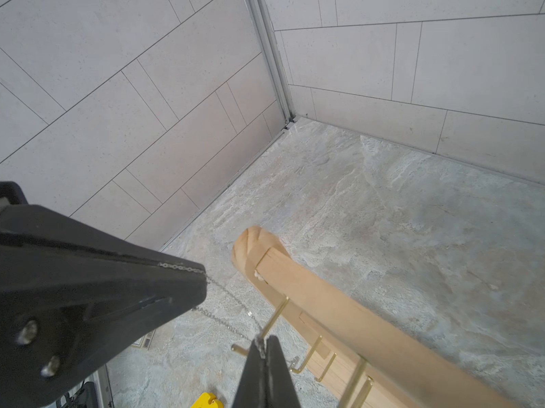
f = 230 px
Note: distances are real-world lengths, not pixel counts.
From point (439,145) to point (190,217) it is 62.1 cm.
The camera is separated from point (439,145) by 45.3 cm.
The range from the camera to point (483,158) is 41.2 cm.
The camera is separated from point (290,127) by 69.6 cm.
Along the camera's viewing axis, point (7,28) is 35.1 cm out.
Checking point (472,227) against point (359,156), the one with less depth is point (472,227).
